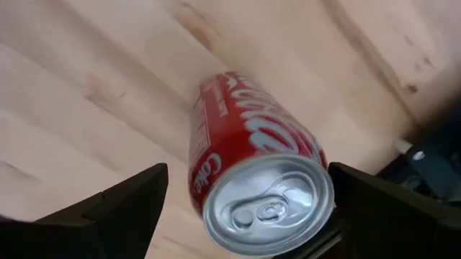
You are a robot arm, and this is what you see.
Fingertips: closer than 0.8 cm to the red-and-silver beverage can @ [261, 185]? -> no
